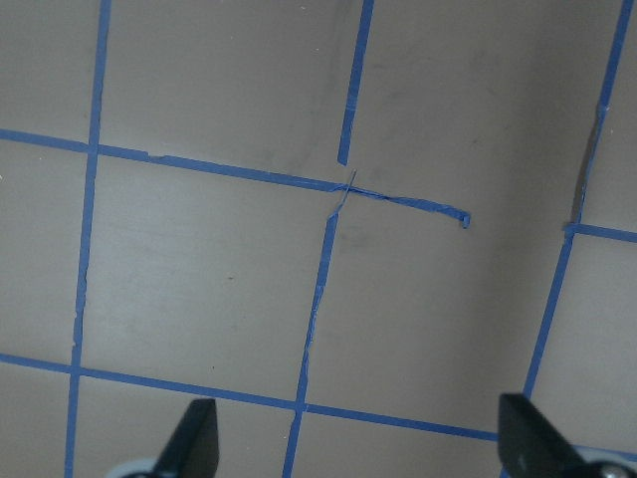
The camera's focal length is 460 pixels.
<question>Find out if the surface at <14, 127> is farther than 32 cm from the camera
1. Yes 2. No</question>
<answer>1.</answer>
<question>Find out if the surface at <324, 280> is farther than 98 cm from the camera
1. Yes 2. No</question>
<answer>2.</answer>
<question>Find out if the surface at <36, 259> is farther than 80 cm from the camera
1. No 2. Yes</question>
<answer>1.</answer>
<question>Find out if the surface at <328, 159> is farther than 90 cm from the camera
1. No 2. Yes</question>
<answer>1.</answer>
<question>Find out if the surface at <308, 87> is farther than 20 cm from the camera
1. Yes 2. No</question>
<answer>1.</answer>
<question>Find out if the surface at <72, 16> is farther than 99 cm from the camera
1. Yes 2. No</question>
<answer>2.</answer>
